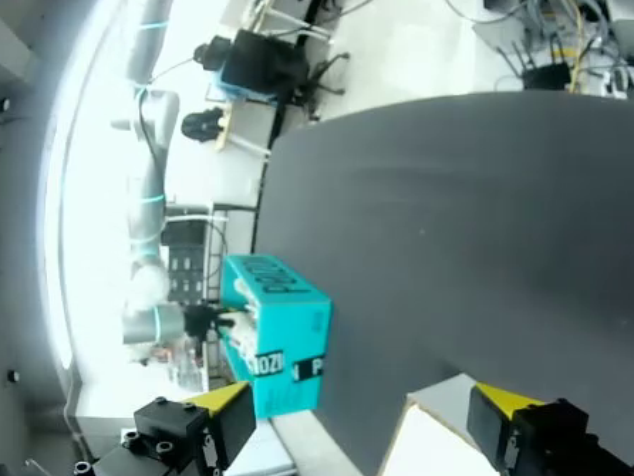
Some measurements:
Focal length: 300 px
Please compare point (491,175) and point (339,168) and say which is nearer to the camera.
Point (491,175)
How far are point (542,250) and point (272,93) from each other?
229.7cm
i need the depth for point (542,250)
24.9cm
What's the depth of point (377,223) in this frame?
50.2cm
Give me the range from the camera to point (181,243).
266.6cm
